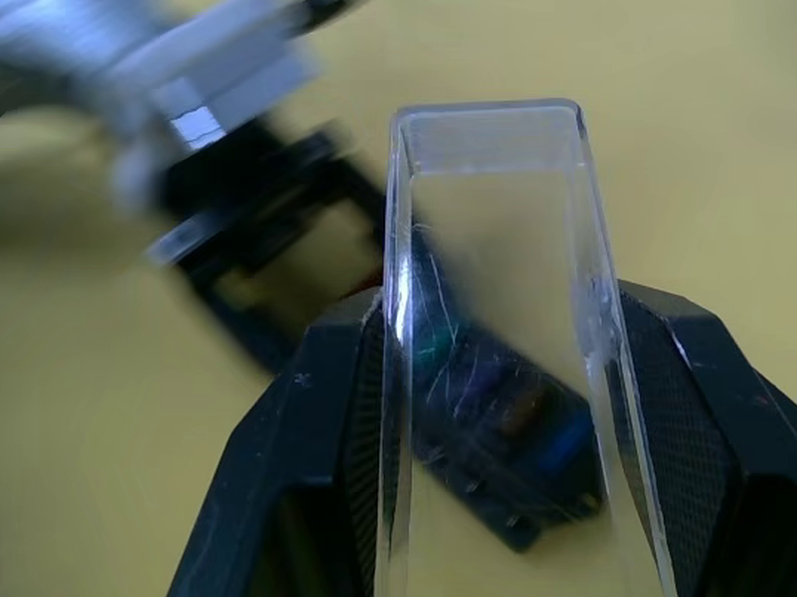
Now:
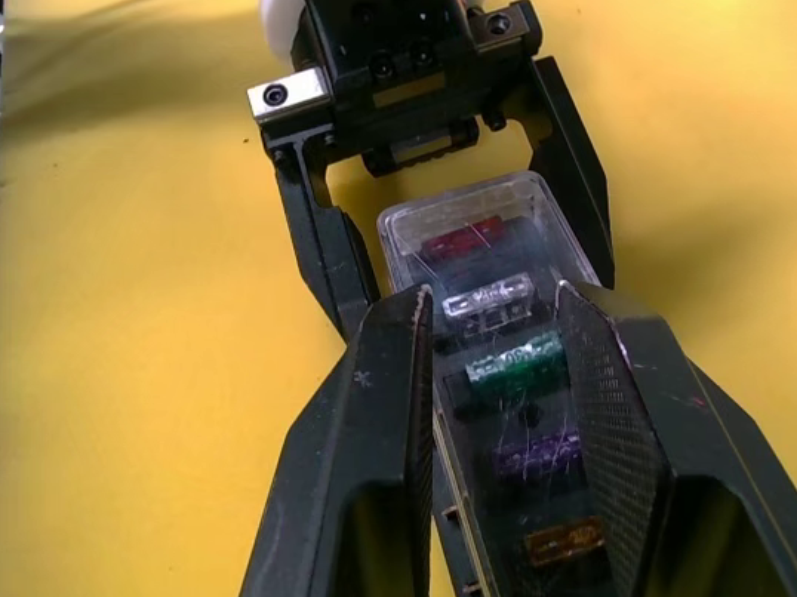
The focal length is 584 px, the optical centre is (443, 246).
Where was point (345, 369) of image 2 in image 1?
on the gripper
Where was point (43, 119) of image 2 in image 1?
out of view
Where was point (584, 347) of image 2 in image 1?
on the gripper
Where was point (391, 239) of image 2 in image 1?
moved
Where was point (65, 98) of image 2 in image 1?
out of view
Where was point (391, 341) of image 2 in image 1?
on the gripper
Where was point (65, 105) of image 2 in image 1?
out of view
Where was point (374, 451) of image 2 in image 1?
on the gripper
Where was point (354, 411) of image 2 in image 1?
on the gripper
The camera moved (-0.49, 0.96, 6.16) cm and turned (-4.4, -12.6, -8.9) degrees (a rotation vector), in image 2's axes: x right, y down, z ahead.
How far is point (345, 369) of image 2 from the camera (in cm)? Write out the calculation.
In image 1: it moves with the camera, so can't triangulate
Depth ≈ 7.2 cm
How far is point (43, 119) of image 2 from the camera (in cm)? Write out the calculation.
In image 1: out of view, so can't triangulate
Depth ≈ 24.3 cm
